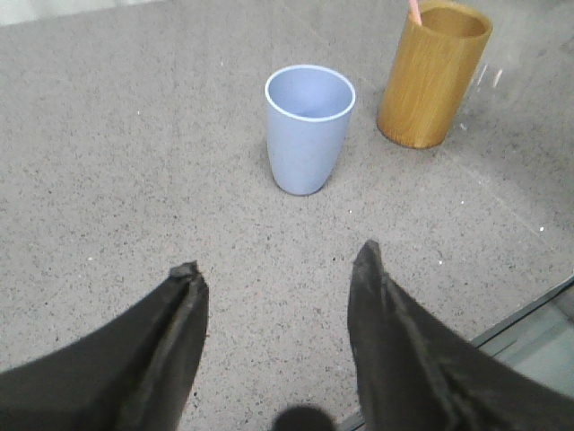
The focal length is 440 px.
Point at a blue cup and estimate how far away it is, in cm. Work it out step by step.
Location: (309, 98)
Edge pixels: (308, 65), (314, 191)
Size in pixels = √((314 − 308)² + (191 − 65)²) = 126 px
Physical size ≈ 11.9 cm
Distance from the camera = focal length × physical size / size in pixels = 440 × 11.9 / 126 = 41.6 cm
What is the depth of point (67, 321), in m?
0.338
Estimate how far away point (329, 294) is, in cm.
36.8
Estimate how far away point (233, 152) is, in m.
0.477
